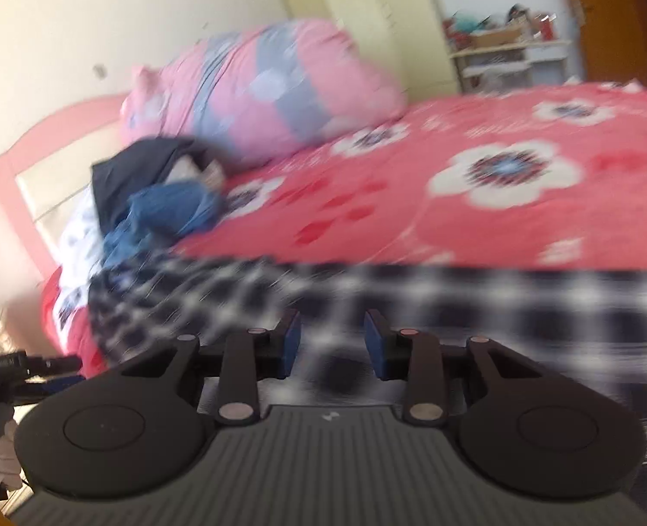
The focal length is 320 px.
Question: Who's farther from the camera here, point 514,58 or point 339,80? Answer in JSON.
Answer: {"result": "point 514,58"}

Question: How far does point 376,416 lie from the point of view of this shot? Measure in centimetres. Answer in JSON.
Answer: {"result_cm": 5.8}

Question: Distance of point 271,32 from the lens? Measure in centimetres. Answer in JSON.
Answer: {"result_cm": 91.6}

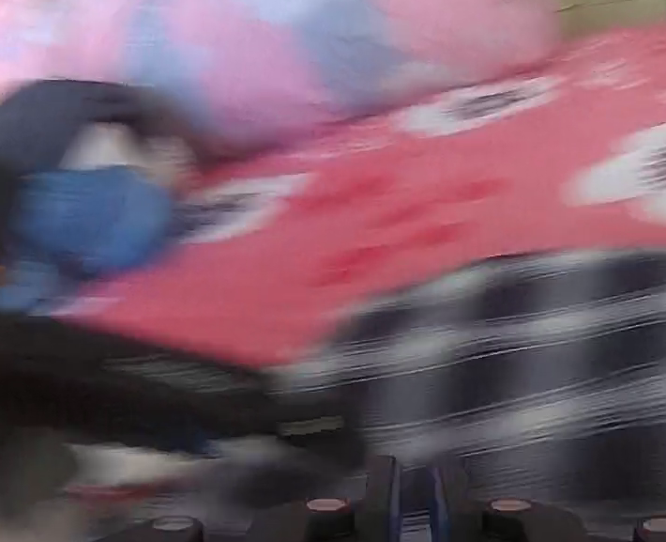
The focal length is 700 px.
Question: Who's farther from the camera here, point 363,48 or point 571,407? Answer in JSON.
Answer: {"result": "point 363,48"}

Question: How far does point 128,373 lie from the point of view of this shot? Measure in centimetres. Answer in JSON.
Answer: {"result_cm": 20.9}

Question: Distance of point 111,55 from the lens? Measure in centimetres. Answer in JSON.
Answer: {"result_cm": 106.5}

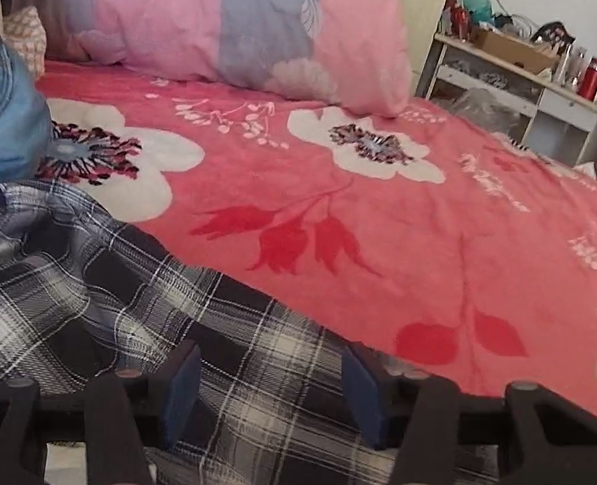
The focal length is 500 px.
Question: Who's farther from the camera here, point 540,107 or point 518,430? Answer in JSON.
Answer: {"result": "point 540,107"}

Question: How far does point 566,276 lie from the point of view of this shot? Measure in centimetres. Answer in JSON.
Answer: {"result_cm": 47.0}

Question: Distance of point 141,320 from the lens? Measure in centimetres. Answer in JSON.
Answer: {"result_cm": 22.9}

